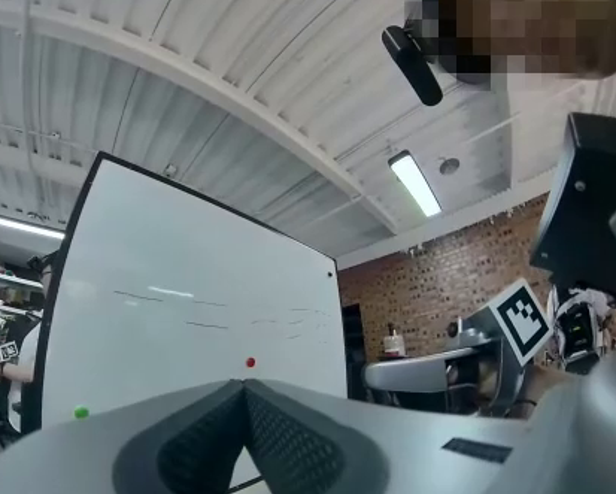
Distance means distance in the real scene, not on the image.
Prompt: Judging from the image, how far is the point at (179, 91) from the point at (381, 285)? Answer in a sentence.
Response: Measured point to point, the point at (179, 91) and the point at (381, 285) are 393.3 centimetres apart.

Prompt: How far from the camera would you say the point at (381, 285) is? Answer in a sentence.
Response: In camera coordinates, the point at (381, 285) has a depth of 399.8 centimetres.

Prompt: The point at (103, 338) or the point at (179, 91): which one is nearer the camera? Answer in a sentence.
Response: Of the two, the point at (103, 338) and the point at (179, 91), the one nearest the camera is the point at (103, 338).

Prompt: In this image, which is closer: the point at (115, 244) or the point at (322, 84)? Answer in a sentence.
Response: In the comparison between the point at (115, 244) and the point at (322, 84), the closer to the camera is the point at (115, 244).

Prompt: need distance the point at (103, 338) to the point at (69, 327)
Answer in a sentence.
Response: The estimated distance from the point at (69, 327) to the point at (103, 338) is 8.6 centimetres.

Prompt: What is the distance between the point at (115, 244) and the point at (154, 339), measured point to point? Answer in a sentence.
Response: The point at (115, 244) and the point at (154, 339) sit about 28.2 centimetres from each other.

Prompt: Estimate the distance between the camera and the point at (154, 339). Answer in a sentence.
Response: Judging by eye, the point at (154, 339) is 46.1 centimetres from the camera.

